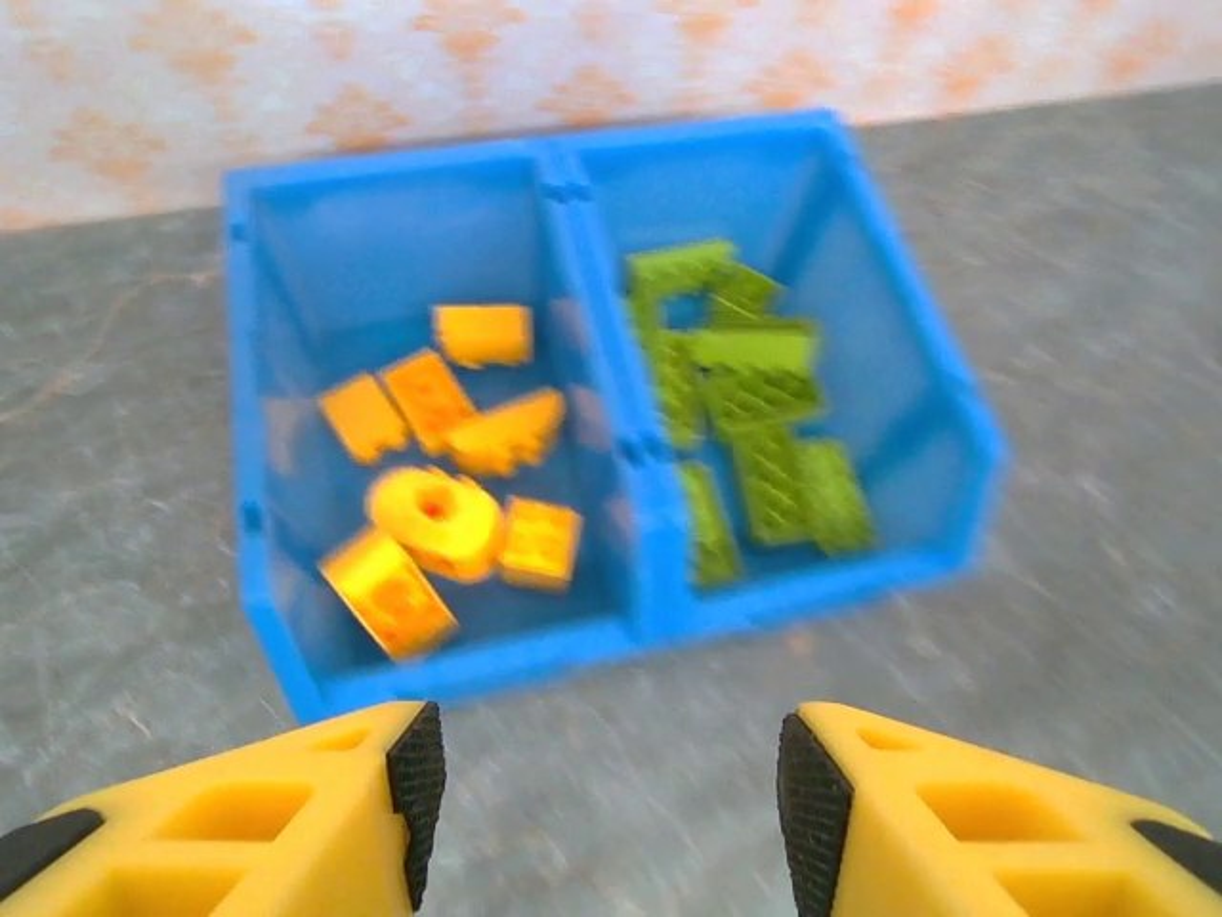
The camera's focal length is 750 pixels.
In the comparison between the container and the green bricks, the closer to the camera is the container.
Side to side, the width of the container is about 303 mm.
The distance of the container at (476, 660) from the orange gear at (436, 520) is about 75 mm.
